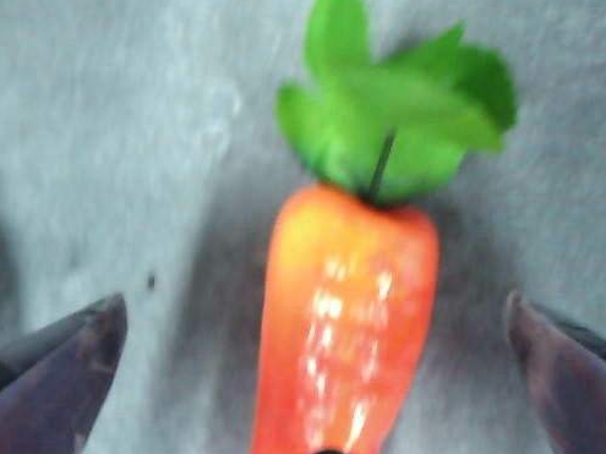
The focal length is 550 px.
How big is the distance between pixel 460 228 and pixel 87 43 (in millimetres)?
131

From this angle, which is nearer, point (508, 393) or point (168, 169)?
point (508, 393)

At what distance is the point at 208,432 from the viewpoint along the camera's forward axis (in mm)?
153

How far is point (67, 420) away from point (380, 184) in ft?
0.258

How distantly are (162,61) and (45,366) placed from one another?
10.7cm

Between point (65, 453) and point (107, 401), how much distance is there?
0.051 metres

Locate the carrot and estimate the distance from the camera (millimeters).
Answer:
(348, 315), 118 millimeters

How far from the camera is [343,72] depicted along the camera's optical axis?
0.355 feet

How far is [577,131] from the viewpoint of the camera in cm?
15.2

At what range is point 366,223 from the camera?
120mm

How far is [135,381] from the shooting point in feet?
0.520

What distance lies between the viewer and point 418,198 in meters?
0.155

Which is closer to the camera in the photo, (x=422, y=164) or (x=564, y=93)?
(x=422, y=164)

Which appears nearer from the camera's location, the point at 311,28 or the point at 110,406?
the point at 311,28

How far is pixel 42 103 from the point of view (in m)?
0.177

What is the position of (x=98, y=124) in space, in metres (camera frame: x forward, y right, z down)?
(0.173, -0.064, -0.032)

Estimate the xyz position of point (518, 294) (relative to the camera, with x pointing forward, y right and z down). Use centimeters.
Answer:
(13.5, 5.3, 1.6)

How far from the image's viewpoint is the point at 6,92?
0.180 meters
